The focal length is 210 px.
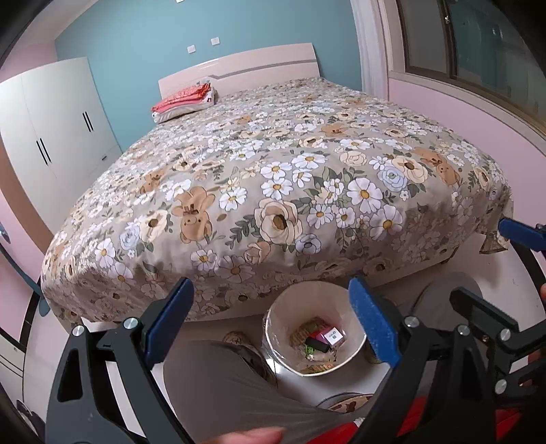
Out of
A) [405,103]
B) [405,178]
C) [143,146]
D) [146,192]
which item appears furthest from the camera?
[405,103]

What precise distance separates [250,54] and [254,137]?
180.2cm

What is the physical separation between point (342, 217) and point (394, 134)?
0.401 metres

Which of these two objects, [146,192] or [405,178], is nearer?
[405,178]

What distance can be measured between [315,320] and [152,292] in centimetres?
52.9

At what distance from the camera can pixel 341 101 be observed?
0.924 m

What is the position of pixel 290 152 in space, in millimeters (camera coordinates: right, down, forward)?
(52, -184, 516)

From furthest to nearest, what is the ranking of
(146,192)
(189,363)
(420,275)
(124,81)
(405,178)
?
(124,81)
(420,275)
(146,192)
(405,178)
(189,363)

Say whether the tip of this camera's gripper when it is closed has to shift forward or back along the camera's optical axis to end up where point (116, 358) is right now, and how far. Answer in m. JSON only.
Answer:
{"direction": "back", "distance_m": 0.081}

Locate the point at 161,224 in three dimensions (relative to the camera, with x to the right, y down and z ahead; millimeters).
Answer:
(-233, 0, 406)

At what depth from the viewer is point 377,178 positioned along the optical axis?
385 millimetres

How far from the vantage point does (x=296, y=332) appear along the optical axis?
65.8cm

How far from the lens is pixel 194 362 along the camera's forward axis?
273 mm

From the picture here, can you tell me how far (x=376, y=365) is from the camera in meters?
0.534

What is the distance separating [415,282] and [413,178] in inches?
22.02

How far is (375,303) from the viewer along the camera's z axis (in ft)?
0.289

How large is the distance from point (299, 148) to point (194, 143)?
1.570 feet

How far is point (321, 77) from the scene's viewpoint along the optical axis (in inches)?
71.66

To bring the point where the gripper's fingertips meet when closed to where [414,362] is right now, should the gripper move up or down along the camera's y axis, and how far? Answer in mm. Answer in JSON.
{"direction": "down", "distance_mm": 17}

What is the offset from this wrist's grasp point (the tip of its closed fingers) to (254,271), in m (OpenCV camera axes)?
(-0.033, 0.059, 0.277)

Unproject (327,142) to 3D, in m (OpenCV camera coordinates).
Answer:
(0.153, -0.219, 0.522)

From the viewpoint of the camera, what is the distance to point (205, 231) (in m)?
0.391

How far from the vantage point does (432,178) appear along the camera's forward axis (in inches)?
14.15

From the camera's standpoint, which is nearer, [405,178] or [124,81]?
[405,178]

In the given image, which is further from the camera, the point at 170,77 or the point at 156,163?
the point at 170,77

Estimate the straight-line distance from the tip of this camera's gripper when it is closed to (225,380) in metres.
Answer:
0.250

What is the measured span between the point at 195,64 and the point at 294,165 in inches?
87.35
